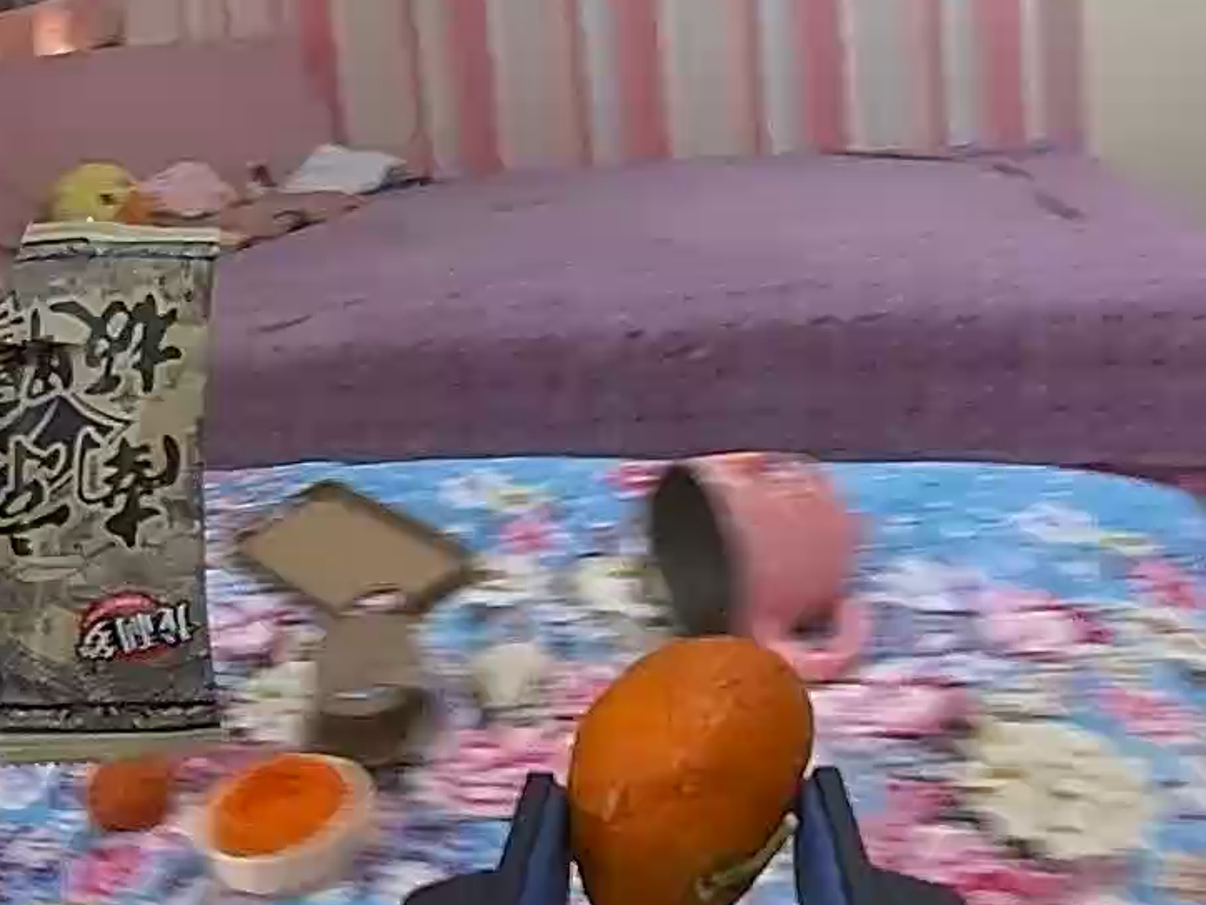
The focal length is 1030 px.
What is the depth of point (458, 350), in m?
1.110
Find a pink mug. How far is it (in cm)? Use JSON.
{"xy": [752, 537], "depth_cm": 37.8}
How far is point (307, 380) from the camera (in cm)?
115.2
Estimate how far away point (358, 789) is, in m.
0.324
